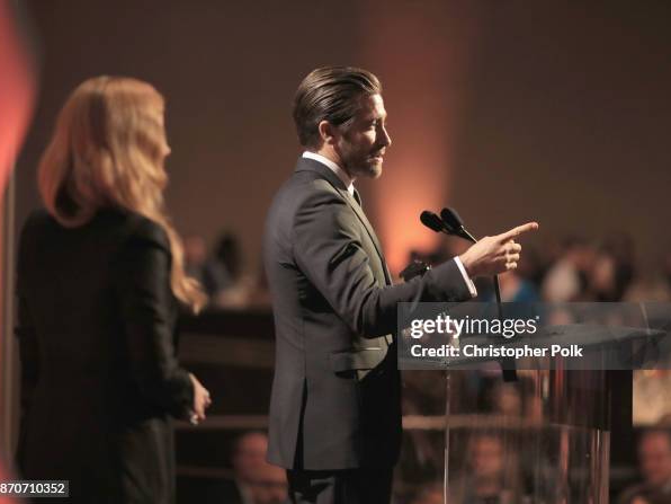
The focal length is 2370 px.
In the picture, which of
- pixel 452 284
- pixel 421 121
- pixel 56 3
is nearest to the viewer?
pixel 452 284

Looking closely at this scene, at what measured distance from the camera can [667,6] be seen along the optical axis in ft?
65.3

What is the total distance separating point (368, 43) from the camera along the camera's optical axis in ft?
61.4

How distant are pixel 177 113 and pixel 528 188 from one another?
10.0 feet

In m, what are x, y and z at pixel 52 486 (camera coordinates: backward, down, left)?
(-5.46, 0.54, 0.65)

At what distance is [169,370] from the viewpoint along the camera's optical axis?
210 inches

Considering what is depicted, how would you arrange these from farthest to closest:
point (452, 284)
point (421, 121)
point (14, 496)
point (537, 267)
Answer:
1. point (421, 121)
2. point (537, 267)
3. point (14, 496)
4. point (452, 284)

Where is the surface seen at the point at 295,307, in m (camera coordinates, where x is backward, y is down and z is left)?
(-5.09, 0.12, 0.09)

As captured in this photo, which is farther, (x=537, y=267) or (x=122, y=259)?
(x=537, y=267)

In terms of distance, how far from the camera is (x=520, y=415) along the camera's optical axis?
212 inches

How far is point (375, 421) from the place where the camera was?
514 cm

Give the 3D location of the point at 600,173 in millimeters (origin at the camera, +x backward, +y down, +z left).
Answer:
(-20219, -673, -2265)

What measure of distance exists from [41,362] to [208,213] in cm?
1511

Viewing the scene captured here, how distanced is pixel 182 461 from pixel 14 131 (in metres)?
4.74

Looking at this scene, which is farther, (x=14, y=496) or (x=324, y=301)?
(x=14, y=496)

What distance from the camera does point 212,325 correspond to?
12969 millimetres

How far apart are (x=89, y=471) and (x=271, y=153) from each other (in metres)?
14.7

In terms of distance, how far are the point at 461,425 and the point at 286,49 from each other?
1356 cm

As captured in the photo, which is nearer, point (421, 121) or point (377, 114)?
point (377, 114)

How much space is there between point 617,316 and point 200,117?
14.8m

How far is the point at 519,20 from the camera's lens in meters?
19.6

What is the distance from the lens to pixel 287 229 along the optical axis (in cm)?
506

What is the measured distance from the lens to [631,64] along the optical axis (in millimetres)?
19859
